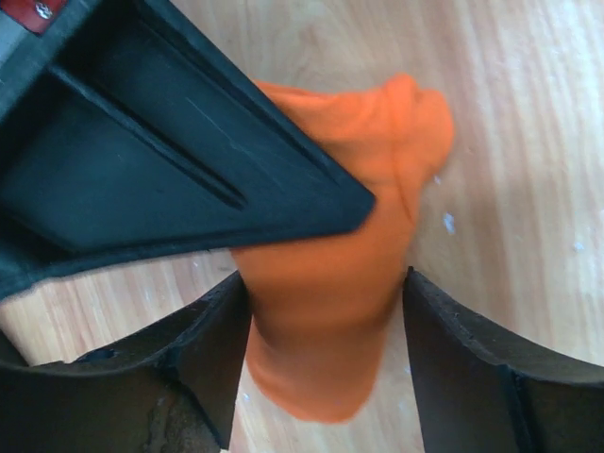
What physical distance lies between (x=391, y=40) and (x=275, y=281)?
0.091m

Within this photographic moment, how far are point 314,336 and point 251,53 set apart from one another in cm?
11.2

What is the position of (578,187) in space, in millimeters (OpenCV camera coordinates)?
(85, -12, 119)

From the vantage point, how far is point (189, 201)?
0.101m

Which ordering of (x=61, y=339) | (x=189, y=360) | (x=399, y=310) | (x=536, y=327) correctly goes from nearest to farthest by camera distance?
(x=189, y=360), (x=536, y=327), (x=399, y=310), (x=61, y=339)

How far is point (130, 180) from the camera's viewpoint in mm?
96

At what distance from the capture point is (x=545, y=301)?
0.128 m

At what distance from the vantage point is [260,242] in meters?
0.107

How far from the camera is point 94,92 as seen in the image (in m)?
0.088

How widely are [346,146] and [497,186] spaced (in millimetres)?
55

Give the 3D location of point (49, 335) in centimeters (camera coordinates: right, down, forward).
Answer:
(-16.1, 7.0, 27.0)

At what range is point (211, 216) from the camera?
10.3cm

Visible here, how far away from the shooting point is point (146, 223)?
0.325ft

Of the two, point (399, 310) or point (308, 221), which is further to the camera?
point (399, 310)

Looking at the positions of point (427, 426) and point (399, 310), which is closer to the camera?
point (427, 426)

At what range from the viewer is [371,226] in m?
0.117

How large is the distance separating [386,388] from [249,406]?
7.4 cm

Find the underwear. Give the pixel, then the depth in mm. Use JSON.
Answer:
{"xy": [327, 293], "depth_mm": 123}
